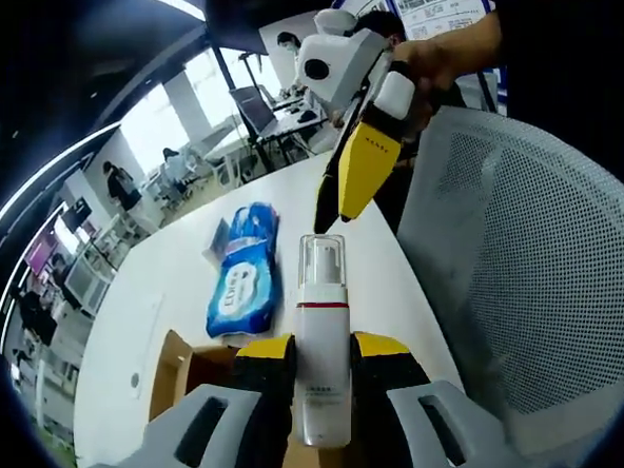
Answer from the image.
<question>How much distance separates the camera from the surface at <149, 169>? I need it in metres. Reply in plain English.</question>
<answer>The surface at <149, 169> lies at roughly 4.23m from the camera.</answer>
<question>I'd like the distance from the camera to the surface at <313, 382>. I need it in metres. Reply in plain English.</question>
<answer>From where the picture was taken, the surface at <313, 382> is about 0.09m away.</answer>
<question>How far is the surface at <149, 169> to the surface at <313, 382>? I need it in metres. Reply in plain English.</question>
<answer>The straight-line distance between the surface at <149, 169> and the surface at <313, 382> is 6.00m.</answer>
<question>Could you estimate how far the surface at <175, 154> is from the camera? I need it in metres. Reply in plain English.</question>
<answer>The distance from the camera to the surface at <175, 154> is 3.77m.</answer>
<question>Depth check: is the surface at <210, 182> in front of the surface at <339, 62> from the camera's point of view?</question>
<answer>No.</answer>
